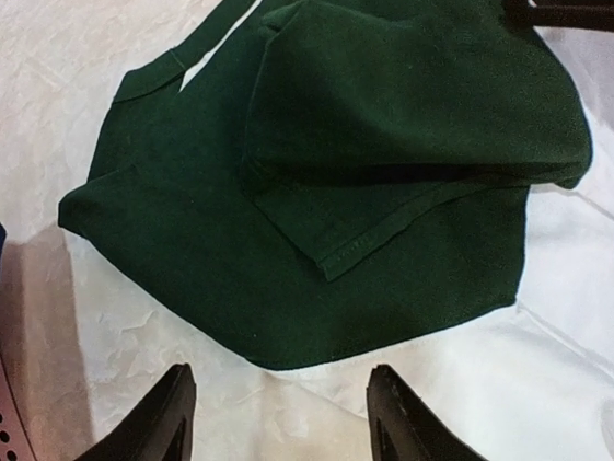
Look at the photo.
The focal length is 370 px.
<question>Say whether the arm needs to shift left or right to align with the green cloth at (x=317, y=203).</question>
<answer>right</answer>
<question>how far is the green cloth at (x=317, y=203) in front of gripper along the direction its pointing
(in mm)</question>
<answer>Estimated 95 millimetres.</answer>
